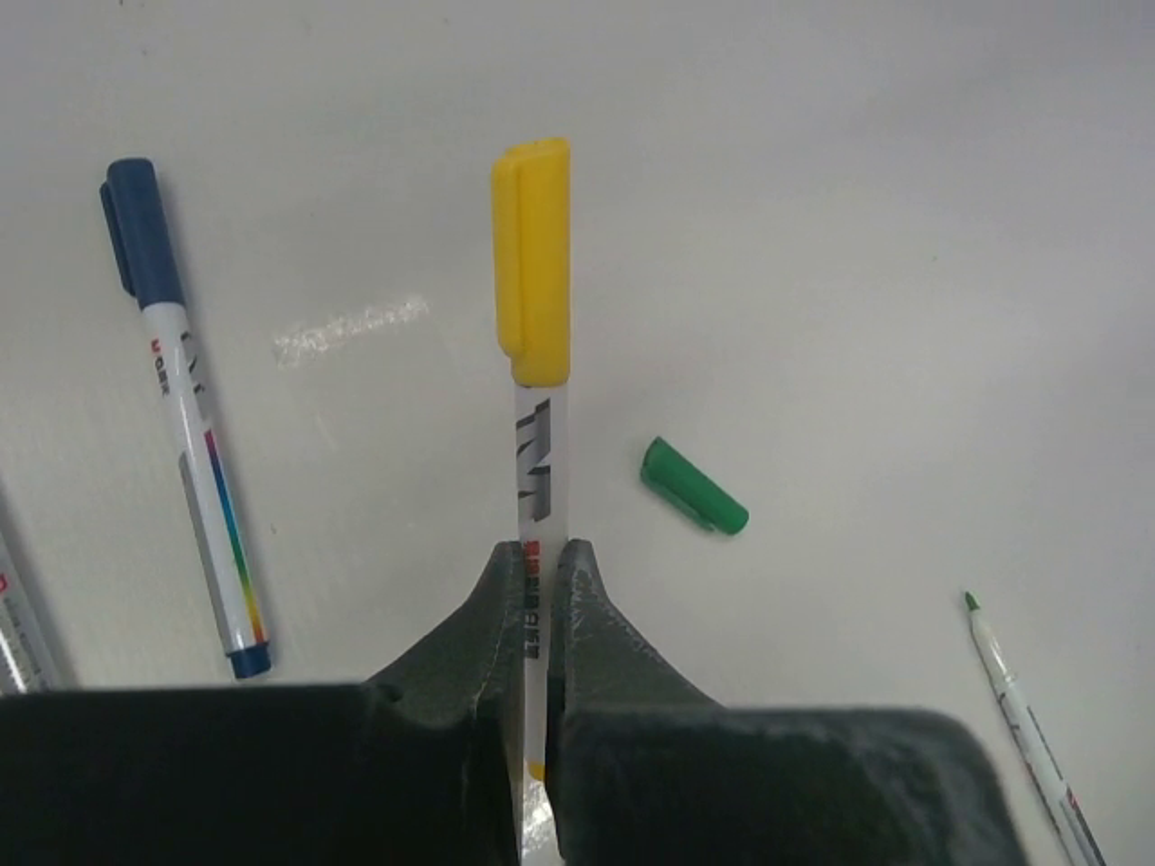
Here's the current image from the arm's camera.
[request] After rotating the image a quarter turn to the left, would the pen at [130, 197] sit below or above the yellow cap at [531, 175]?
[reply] below
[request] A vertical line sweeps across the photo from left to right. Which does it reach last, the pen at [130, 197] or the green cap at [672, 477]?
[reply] the green cap
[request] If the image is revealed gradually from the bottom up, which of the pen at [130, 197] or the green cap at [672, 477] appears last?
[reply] the pen
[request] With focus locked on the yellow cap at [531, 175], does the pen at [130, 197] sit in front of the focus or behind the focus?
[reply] behind the focus
